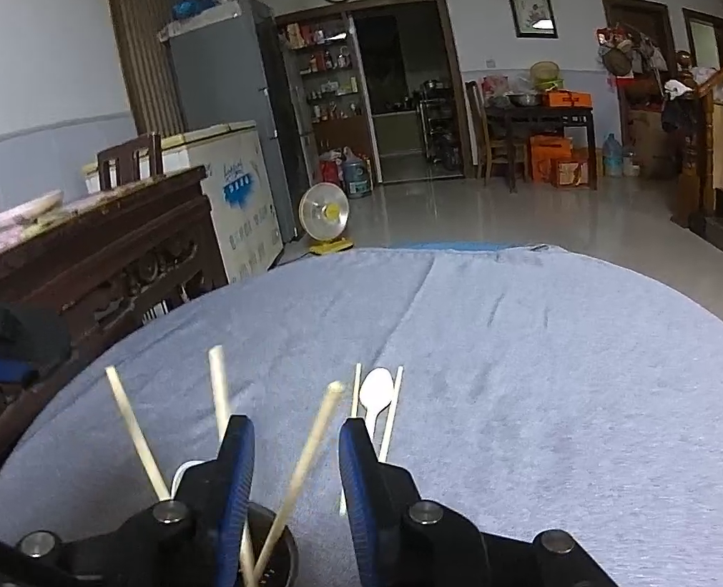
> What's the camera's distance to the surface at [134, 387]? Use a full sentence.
Looking through the camera, the surface at [134, 387] is about 47 cm away.
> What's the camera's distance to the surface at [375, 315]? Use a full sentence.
Looking through the camera, the surface at [375, 315] is about 57 cm away.
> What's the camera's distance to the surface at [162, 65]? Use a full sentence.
Looking through the camera, the surface at [162, 65] is about 248 cm away.
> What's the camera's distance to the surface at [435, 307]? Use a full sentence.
Looking through the camera, the surface at [435, 307] is about 57 cm away.
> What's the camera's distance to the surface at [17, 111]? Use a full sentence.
Looking through the camera, the surface at [17, 111] is about 130 cm away.
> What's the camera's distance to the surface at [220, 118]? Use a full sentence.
Looking through the camera, the surface at [220, 118] is about 271 cm away.
